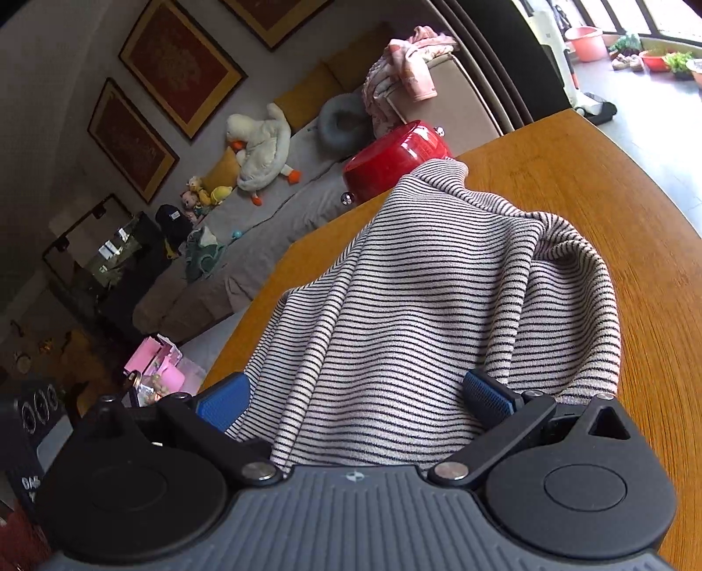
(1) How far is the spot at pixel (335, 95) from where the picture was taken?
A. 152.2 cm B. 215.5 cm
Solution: A. 152.2 cm
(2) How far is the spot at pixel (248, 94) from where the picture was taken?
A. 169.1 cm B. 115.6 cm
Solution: A. 169.1 cm
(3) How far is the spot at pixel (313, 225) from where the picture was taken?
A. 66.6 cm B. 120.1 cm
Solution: B. 120.1 cm
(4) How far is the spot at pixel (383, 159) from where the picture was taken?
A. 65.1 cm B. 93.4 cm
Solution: A. 65.1 cm
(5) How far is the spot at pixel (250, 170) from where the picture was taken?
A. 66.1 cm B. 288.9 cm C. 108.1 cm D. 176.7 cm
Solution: D. 176.7 cm
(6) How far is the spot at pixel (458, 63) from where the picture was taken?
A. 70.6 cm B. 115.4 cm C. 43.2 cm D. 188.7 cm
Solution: A. 70.6 cm
